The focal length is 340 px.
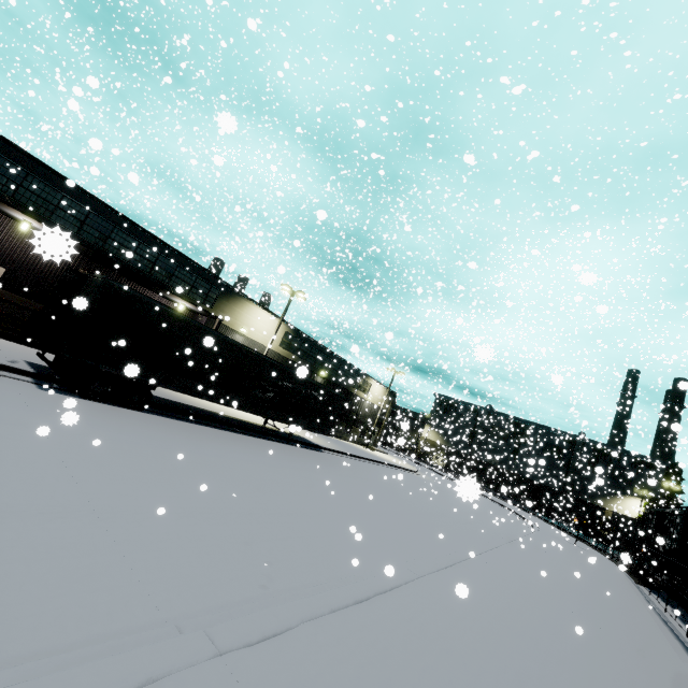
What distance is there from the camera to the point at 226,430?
52.6ft

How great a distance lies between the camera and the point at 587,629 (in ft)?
27.4

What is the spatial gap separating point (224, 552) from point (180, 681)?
289 centimetres

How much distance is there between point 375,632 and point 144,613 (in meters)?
2.88

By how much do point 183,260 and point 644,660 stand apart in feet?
83.8

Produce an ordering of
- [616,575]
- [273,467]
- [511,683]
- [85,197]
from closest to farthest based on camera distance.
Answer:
1. [511,683]
2. [273,467]
3. [85,197]
4. [616,575]

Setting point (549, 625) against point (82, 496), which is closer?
point (82, 496)

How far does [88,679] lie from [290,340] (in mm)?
28417

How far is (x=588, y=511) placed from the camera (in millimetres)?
44500

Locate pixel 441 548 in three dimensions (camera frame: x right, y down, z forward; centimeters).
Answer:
(316, 664, 1116)

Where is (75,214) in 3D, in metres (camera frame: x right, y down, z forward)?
(-13.75, -6.64, 17.64)

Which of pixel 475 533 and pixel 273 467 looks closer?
pixel 273 467

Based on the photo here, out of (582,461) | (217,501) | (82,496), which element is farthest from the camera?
(582,461)

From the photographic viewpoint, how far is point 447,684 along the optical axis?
13.7ft

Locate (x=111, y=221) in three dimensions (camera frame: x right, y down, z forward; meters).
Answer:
(-12.66, -6.64, 18.72)

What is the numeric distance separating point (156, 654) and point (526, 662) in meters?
5.71

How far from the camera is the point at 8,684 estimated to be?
246cm

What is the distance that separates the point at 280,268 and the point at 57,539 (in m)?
4.52

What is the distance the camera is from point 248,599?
4.63 m

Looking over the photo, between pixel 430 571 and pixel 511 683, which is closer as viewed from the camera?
pixel 511 683

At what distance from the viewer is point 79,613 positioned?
3.35 m

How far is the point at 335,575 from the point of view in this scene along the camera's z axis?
6.34 metres

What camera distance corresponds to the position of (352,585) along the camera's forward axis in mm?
5539
